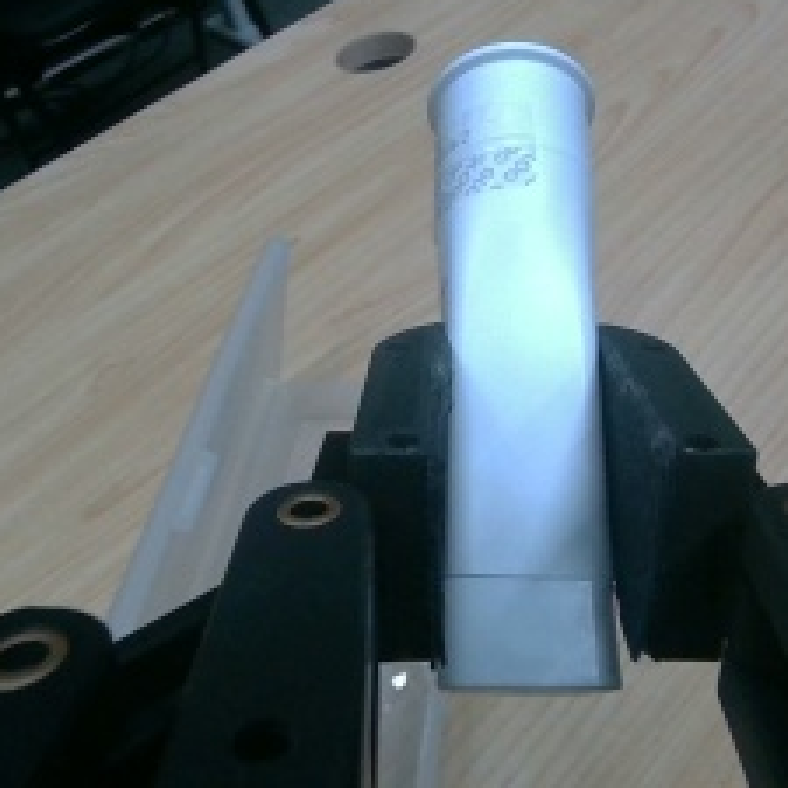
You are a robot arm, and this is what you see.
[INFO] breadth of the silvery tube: 19 millimeters.
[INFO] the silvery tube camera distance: 103 millimeters.
